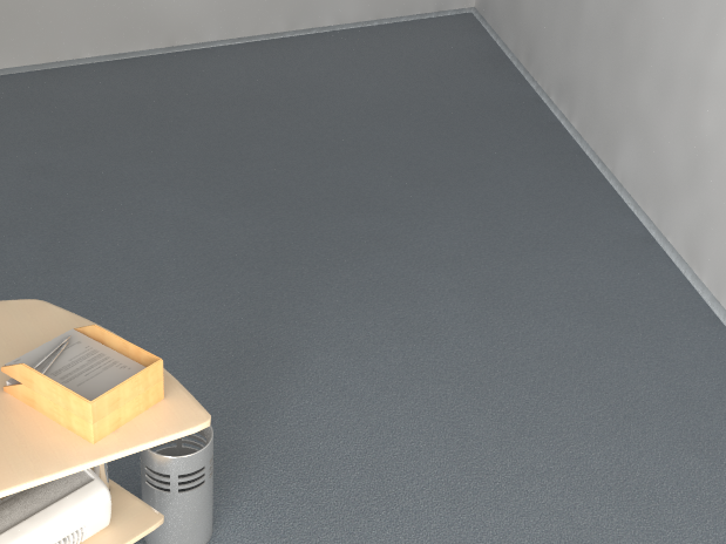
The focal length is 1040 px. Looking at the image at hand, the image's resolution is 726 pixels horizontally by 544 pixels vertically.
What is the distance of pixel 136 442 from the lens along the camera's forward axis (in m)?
2.32

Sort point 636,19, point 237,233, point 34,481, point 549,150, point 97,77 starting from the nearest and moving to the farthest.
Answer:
point 34,481 < point 237,233 < point 636,19 < point 549,150 < point 97,77

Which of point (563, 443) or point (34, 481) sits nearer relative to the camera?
point (34, 481)

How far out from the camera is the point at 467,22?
26.6 feet

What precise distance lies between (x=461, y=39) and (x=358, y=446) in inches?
191

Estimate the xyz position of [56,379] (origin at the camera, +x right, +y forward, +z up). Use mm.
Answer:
(-708, 2374, -248)

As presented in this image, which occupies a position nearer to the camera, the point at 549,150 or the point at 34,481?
the point at 34,481

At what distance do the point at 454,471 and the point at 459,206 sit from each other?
2.03m

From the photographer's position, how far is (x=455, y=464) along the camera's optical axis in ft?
11.4

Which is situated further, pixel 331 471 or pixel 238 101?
pixel 238 101

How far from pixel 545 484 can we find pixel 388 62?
429cm

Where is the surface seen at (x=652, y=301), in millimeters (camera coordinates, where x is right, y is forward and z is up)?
(1242, 4534, -128)

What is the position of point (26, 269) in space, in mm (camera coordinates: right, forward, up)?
(-1433, 4365, 13)

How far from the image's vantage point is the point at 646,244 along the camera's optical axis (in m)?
5.01

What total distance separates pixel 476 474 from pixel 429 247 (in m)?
1.57

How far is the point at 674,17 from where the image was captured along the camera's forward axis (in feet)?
16.1

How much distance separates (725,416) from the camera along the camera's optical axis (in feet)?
12.6

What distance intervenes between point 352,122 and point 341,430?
290cm

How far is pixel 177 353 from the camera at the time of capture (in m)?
3.91

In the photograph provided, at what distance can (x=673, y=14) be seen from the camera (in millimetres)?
4933

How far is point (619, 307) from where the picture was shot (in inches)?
176

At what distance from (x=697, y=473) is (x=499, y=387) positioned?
0.74m

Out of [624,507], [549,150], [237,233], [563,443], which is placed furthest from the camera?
[549,150]
